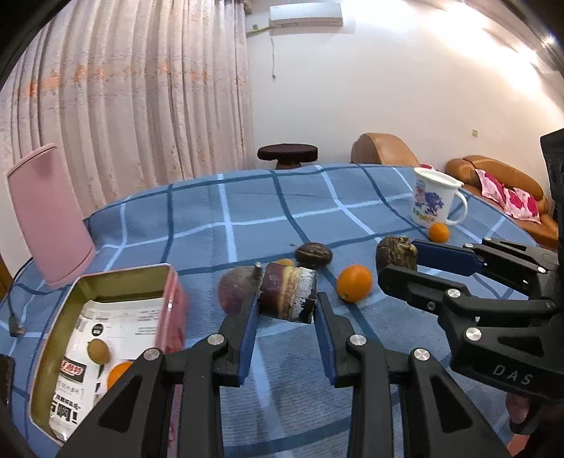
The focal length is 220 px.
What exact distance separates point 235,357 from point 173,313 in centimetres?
12.3

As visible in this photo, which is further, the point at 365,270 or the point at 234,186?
the point at 234,186

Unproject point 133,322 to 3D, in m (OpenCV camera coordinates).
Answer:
(-0.164, 0.086, 0.182)

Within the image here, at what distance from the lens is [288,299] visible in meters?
0.11

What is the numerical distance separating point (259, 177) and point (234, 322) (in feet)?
1.16

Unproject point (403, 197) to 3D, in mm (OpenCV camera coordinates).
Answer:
(265, -102, 425)

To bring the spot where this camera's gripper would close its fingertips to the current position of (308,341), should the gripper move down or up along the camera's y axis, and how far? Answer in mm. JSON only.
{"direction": "down", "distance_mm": 52}

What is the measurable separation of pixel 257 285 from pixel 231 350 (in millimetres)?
108

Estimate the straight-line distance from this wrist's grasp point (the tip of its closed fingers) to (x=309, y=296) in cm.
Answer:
2.3

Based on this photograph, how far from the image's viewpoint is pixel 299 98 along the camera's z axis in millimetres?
2100

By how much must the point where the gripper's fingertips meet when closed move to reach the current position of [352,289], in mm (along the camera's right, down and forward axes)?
(66, 10, 70)

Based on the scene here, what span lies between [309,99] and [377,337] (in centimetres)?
260.0

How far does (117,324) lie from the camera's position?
176 mm

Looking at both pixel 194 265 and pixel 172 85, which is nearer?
pixel 194 265

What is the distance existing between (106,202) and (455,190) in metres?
1.30

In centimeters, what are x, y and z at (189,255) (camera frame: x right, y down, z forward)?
(-13.5, 1.7, 28.7)

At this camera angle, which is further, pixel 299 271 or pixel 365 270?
pixel 365 270

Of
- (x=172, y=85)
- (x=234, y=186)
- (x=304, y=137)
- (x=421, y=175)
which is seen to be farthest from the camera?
(x=304, y=137)

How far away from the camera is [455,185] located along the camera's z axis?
27.8cm

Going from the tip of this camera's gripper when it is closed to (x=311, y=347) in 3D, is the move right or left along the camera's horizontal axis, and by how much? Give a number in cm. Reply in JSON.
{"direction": "right", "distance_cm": 2.4}

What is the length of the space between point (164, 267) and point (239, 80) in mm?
2403

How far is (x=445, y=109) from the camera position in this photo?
5.639 ft

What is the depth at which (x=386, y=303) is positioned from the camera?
0.678 ft

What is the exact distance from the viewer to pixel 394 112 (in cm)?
195.7

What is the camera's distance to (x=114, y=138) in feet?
2.56

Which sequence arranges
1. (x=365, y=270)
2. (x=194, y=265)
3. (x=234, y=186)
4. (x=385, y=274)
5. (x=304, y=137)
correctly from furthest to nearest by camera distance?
(x=304, y=137) → (x=234, y=186) → (x=194, y=265) → (x=365, y=270) → (x=385, y=274)

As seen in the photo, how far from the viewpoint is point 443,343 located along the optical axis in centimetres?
15.2
